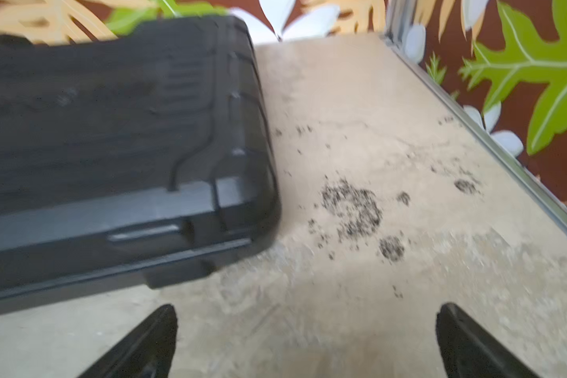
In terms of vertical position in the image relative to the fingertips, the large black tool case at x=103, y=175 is further up.
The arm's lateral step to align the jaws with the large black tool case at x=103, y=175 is 11 centimeters left.
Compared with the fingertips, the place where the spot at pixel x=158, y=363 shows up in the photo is lower.
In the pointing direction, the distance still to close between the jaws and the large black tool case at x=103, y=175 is 7 centimeters.
